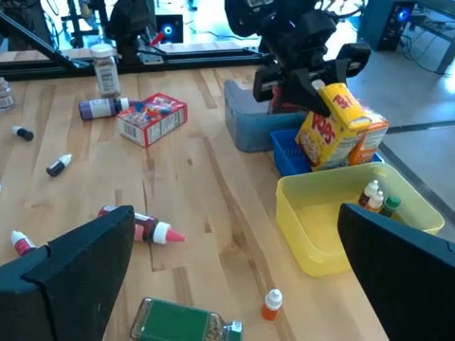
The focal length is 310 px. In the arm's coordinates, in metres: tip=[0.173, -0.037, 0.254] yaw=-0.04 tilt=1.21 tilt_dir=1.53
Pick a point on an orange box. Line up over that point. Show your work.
Orange box: at (372, 139)
Where the gripper would land: below the picture
Gap right in the picture ≈ 0.216 m
Gap up in the picture ≈ 0.287 m
Picture right, in the arm's axes = (cos(yaw), sin(yaw)) = (cos(-0.04), sin(-0.04)) = (0.999, -0.040)
Picture up, in the arm's axes = (-sin(yaw), cos(yaw)) = (0.040, 0.999)
Move = gap right · picture right + gap up · picture up = 0.216 · (0.999, -0.040) + 0.287 · (0.040, 0.999) = (0.227, 0.278) m
New position = tip + move = (0.173, -0.037) + (0.227, 0.278) = (0.400, 0.241) m
Distance to move = √(0.227² + 0.278²) = 0.359 m
Lined up before moving (within 0.02 m)? 0.359 ≥ 0.02, so no
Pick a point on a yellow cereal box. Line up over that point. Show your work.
Yellow cereal box: at (337, 120)
Where the gripper would land: below the picture
Gap right in the picture ≈ 0.157 m
Gap up in the picture ≈ 0.284 m
Picture right, in the arm's axes = (cos(yaw), sin(yaw)) = (cos(-0.04), sin(-0.04)) = (0.999, -0.040)
Picture up, in the arm's axes = (-sin(yaw), cos(yaw)) = (0.040, 0.999)
Move = gap right · picture right + gap up · picture up = 0.157 · (0.999, -0.040) + 0.284 · (0.040, 0.999) = (0.168, 0.277) m
New position = tip + move = (0.173, -0.037) + (0.168, 0.277) = (0.341, 0.240) m
Distance to move = √(0.168² + 0.277²) = 0.324 m
Lined up before moving (within 0.02 m)? 0.324 ≥ 0.02, so no
